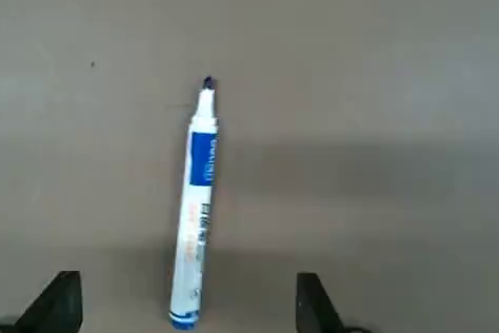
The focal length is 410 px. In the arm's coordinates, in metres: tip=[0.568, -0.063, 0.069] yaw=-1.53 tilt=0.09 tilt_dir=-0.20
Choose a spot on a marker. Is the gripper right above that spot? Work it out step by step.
Marker: pixel (195, 209)
Spot straight below the gripper: (196, 240)
Offset right in the picture: about 0.000 m
Offset up in the picture: about 0.017 m
Picture right, in the arm's axes = (cos(yaw), sin(yaw)) = (cos(-1.53), sin(-1.53)) = (0.041, -0.999)
Picture up, in the arm's axes = (-sin(yaw), cos(yaw)) = (0.999, 0.041)
Move = offset right * picture right + offset up * picture up = 0.000 * (0.041, -0.999) + 0.017 * (0.999, 0.041) = (0.017, 0.001) m
Target = tip + move = (0.568, -0.063) + (0.017, 0.001) = (0.585, -0.062) m
Distance to move = sqrt(0.017^2 + 0.001^2) = 0.017 m
Lined up (within 0.02 m)? 0.017 < 0.02, so yes
